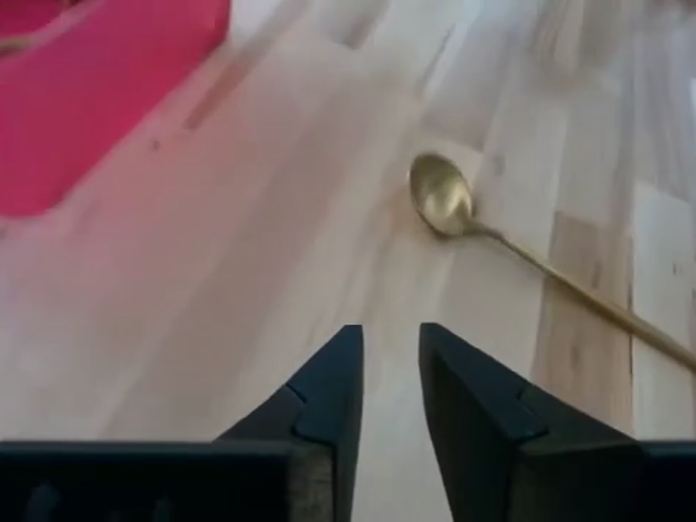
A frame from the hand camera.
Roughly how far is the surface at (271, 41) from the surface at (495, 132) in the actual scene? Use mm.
139

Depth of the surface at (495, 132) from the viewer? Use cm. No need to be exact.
27

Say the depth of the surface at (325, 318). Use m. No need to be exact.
0.18

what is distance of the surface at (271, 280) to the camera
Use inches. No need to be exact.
7

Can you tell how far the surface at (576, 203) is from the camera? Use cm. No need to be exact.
25

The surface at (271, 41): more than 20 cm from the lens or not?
Yes.

